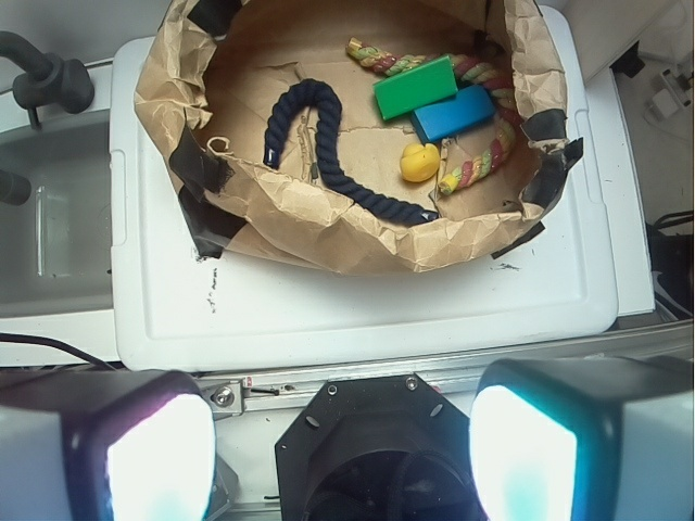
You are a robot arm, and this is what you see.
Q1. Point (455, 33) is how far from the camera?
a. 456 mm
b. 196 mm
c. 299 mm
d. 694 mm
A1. c

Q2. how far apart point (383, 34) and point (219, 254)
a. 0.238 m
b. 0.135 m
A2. a

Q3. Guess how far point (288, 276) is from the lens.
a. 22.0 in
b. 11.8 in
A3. b

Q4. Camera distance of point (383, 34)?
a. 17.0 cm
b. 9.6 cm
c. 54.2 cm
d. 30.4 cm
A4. d

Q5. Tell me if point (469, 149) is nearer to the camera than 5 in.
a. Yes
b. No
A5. b

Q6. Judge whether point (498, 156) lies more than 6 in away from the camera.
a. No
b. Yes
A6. b

